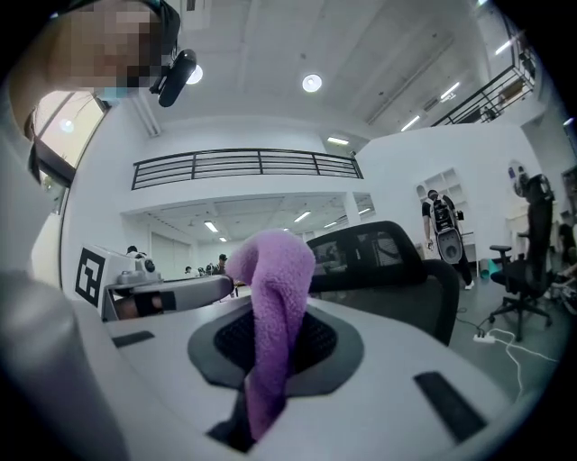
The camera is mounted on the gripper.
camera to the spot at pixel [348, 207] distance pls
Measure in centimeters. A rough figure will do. Its depth is about 303 centimeters.
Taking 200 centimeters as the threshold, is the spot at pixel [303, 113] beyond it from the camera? yes
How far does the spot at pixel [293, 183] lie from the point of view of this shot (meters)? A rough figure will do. Approximately 2.62 meters.
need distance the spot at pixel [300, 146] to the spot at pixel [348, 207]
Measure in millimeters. approx 1950 millimeters
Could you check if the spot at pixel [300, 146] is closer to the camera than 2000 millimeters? no
